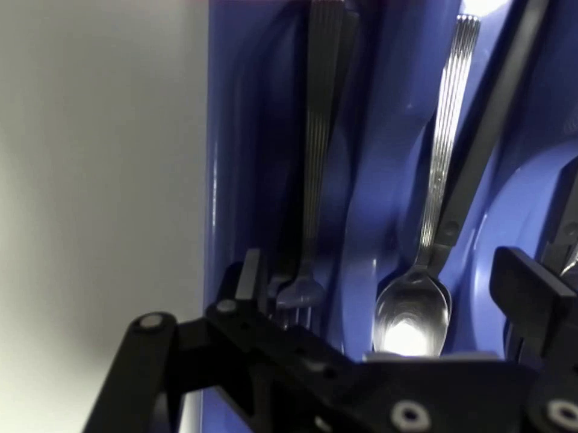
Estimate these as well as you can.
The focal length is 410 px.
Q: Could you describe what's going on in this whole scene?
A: A black gripper reaches over a blue organizer with separate compartments holding cutlery. A fork lies in the shadowy left compartment, and a shiny spoon with a ridged handle rests in the next one beside a dark-handled utensil. A plain pale surface fills the left side of the view.
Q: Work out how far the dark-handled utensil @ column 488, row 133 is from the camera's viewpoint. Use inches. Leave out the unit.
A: 7.5
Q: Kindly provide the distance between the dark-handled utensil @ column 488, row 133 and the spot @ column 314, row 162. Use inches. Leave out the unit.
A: 3.2
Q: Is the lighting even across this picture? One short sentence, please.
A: No, the left compartment is in deep shadow while bright glare shows elsewhere.
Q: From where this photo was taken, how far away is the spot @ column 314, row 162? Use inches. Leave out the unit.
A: 7.5
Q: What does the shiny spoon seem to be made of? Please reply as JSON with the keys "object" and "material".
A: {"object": "spoon", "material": "metal"}
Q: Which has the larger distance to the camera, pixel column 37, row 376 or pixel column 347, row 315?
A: pixel column 37, row 376
